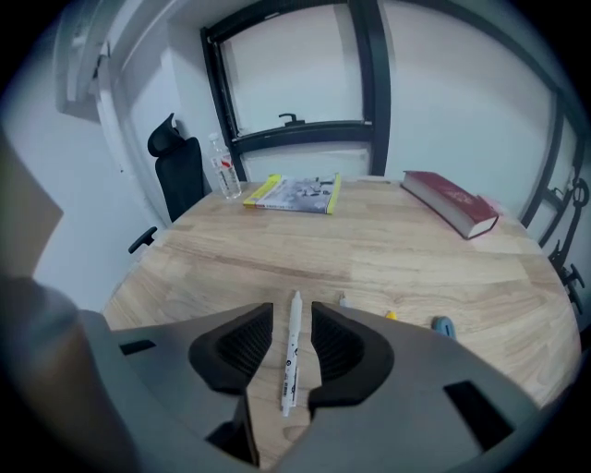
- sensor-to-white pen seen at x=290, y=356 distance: 0.13m
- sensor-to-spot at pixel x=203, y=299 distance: 0.19m
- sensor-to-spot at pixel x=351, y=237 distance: 0.25m
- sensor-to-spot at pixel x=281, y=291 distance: 0.19m
